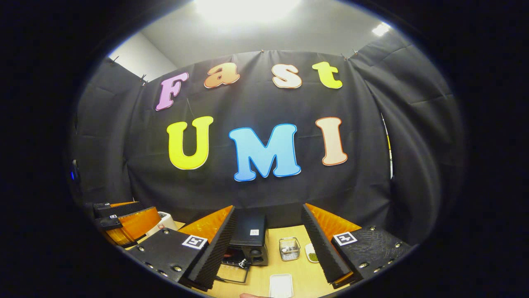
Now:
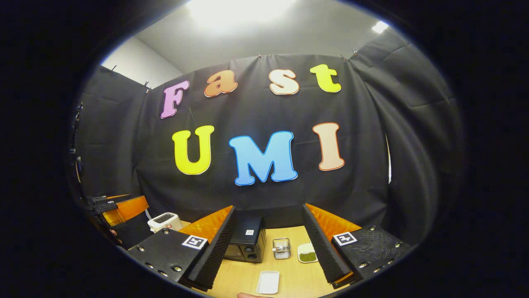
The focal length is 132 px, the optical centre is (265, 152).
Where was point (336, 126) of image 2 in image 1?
[338, 120]
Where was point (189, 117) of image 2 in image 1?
[186, 108]
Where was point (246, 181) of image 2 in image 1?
[247, 176]
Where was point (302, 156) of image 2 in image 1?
[305, 150]
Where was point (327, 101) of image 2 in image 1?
[329, 96]
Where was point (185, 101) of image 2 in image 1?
[183, 92]
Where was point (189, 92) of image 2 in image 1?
[188, 83]
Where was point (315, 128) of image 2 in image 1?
[317, 122]
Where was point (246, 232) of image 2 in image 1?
[250, 232]
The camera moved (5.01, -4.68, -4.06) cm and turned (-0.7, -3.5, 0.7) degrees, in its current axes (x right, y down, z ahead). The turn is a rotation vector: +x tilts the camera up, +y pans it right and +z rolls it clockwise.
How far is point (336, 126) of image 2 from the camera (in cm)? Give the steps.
Same point in image 1: (338, 120)
Lens distortion: too large to triangulate
Depth by eye: about 66.1 cm
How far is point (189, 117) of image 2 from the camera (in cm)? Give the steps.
Same point in image 1: (186, 108)
Lens distortion: too large to triangulate
Depth by eye: about 72.1 cm
